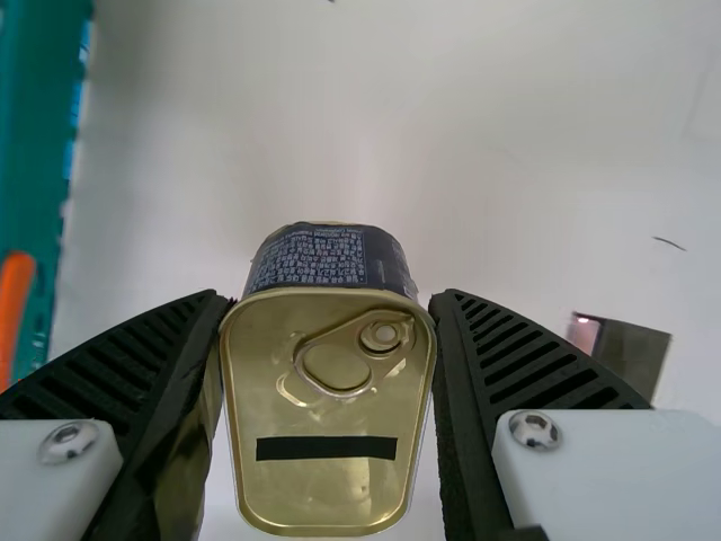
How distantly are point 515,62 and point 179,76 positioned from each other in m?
0.20

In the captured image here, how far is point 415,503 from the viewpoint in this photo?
290 mm

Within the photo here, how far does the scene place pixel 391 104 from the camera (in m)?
0.26

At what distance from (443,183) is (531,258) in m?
0.07

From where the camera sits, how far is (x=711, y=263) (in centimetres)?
28.4

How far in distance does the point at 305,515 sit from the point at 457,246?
0.619ft

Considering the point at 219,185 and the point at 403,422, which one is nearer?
the point at 403,422

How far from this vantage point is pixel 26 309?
224mm

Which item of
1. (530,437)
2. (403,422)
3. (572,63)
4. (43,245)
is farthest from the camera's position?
(572,63)

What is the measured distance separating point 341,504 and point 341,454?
1.5 cm

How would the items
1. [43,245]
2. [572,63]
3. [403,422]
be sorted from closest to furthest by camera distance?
[403,422]
[43,245]
[572,63]

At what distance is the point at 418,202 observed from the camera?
269 mm

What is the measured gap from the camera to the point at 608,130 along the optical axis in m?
0.27

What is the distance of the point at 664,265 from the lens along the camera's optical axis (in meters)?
0.28

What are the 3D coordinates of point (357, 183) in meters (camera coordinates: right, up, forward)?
(-0.002, 0.048, 0.266)

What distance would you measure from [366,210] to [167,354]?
186 millimetres

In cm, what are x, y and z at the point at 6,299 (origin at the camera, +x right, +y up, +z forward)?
(-16.2, -1.6, 19.9)

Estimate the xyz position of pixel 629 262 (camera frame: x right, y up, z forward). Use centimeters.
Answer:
(17.3, 0.1, 28.1)

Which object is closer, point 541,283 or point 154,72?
point 154,72

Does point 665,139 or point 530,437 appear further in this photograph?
point 665,139

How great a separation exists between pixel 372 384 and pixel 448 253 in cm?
17.2

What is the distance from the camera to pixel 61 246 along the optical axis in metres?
0.26

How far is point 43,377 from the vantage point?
8.0cm
